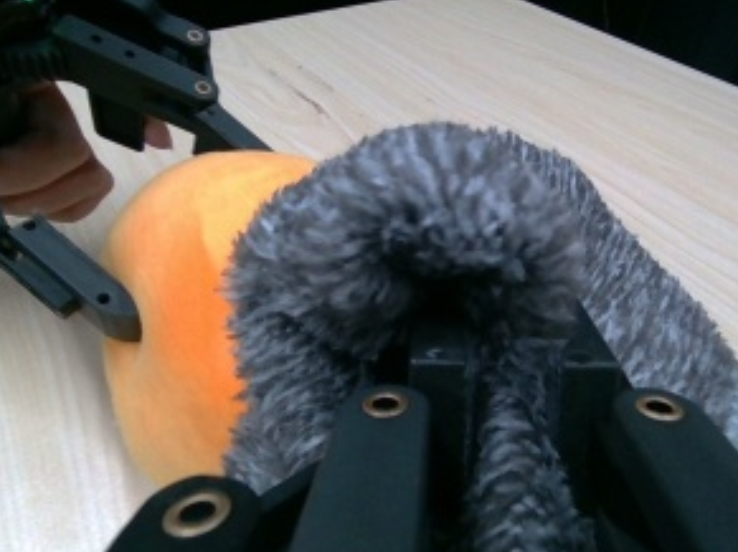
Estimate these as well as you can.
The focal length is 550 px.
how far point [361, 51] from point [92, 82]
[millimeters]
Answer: 345 mm
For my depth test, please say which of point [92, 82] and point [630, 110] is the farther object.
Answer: point [630, 110]
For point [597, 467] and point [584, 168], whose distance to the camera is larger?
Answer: point [584, 168]
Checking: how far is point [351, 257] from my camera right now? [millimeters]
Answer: 80 mm
